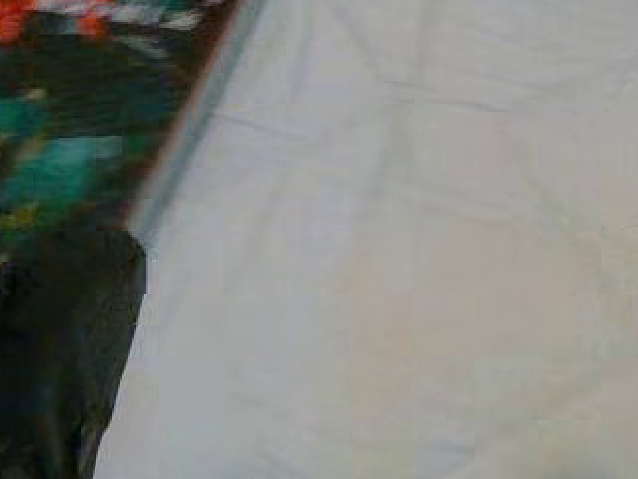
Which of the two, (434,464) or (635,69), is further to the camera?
(635,69)

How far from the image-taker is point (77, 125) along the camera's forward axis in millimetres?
253

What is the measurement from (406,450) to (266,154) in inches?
3.97

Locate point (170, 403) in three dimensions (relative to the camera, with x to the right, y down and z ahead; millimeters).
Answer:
(-39, 43, 215)

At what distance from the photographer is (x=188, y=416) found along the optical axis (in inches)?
8.39

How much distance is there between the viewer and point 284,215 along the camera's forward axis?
24.2 cm

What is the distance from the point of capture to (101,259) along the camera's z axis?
91 millimetres

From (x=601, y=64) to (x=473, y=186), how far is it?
7.0 centimetres

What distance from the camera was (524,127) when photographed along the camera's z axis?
25.5 cm

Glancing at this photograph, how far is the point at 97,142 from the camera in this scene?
24.9 cm

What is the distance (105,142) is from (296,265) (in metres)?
0.07

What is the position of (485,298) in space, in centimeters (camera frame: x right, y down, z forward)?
(4.7, 1.7, 22.5)

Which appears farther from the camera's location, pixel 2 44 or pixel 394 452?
pixel 2 44

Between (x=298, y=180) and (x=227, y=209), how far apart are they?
2.4cm

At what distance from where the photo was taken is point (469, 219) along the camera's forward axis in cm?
23.8

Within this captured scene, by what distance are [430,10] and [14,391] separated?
0.800 ft

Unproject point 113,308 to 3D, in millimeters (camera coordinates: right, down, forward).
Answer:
(-23, 8, 91)

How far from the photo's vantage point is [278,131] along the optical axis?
258 millimetres

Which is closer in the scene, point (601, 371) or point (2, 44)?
point (601, 371)

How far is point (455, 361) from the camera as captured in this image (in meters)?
0.22

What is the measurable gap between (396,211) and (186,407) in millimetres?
83
